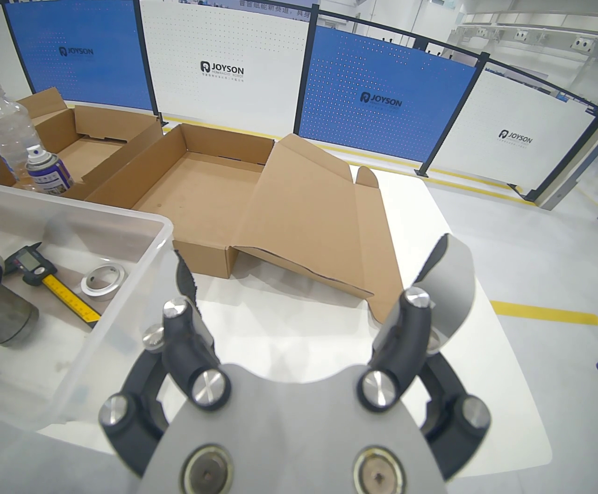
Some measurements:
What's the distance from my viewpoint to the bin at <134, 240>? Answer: 0.27 metres
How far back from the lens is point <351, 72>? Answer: 1.94 metres
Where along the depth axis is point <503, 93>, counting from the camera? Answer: 1.86 metres
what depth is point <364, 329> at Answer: 0.29 metres
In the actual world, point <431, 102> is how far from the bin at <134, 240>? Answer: 2.59 metres
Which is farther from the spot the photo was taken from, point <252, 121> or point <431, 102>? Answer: point <252, 121>
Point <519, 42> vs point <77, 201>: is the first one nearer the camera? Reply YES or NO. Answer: NO
